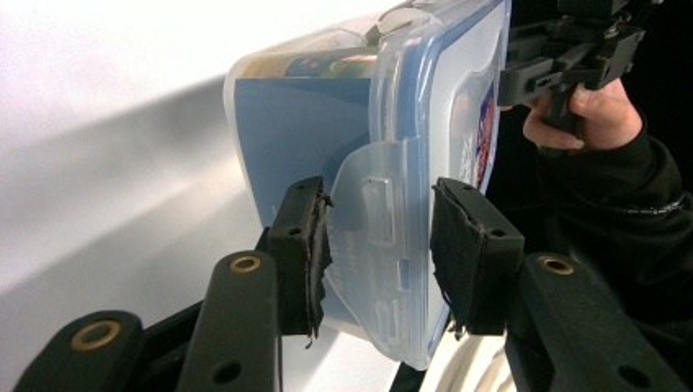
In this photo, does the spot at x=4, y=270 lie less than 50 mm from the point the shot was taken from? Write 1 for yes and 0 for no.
0
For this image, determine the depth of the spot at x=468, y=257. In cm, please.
The depth of the spot at x=468, y=257 is 7.9 cm.
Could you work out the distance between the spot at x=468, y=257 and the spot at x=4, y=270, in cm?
The spot at x=4, y=270 lies at a distance from the spot at x=468, y=257 of about 13.6 cm.
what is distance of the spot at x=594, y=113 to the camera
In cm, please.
The spot at x=594, y=113 lies at roughly 27.4 cm from the camera.
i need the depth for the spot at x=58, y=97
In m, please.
Relative to the camera, the spot at x=58, y=97 sits at a depth of 0.138 m.
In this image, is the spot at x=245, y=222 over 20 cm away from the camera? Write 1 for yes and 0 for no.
0
